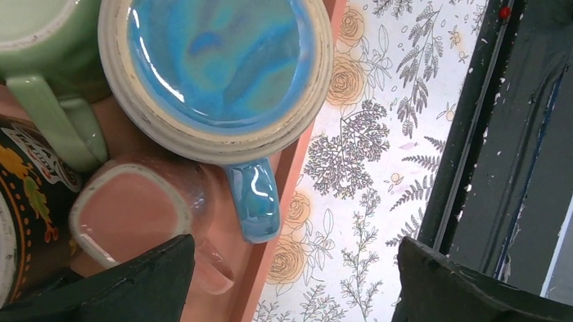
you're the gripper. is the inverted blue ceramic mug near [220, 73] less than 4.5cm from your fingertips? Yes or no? no
